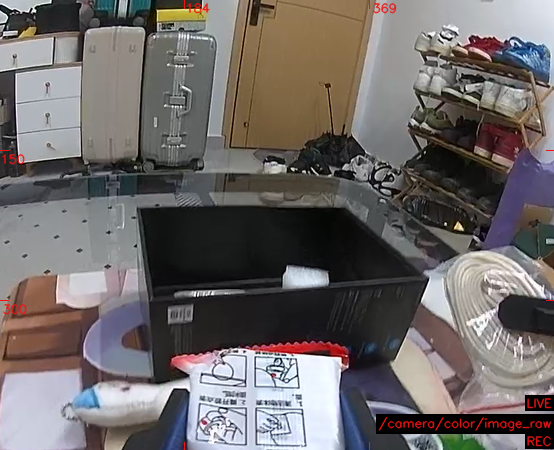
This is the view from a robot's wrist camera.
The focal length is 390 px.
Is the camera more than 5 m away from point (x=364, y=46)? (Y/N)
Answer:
N
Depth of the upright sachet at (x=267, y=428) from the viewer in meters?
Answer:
about 0.10 m
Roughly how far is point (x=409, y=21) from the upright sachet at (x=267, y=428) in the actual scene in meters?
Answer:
about 2.68 m
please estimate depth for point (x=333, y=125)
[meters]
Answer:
about 2.75 m
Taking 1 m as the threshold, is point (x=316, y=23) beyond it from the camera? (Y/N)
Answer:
Y
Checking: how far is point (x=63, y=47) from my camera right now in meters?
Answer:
about 1.54 m
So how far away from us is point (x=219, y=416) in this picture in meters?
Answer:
about 0.10 m
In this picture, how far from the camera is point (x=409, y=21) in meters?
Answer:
about 2.20 m
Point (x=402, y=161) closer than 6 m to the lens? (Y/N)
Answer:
Y
